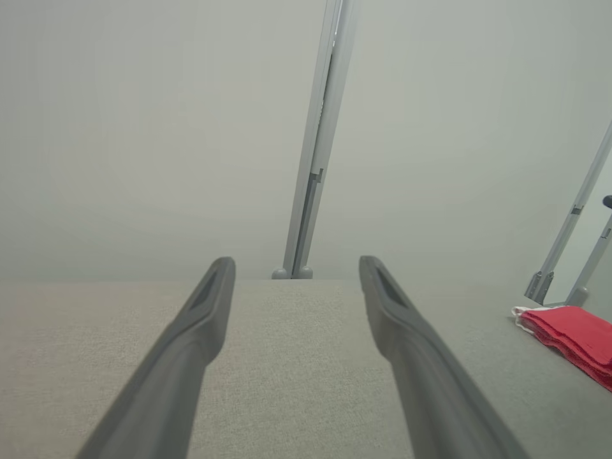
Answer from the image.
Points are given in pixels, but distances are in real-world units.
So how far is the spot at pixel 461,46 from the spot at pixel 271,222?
60.4 centimetres or so.
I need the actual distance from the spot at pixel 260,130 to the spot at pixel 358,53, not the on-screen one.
~26.4 centimetres
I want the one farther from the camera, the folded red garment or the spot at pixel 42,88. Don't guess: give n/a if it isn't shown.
The spot at pixel 42,88 is deeper.
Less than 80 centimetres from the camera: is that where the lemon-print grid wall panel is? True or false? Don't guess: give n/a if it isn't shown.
n/a
